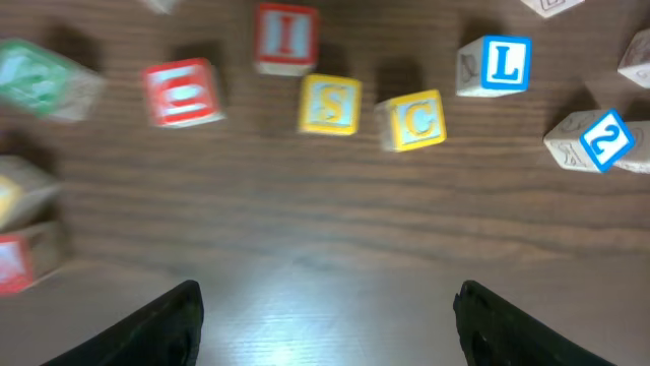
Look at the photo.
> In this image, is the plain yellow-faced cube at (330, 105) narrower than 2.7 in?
Yes
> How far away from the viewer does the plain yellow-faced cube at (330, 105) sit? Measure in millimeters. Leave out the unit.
180
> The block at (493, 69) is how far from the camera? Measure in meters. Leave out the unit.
0.188
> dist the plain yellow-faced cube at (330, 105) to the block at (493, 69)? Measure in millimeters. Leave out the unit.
97
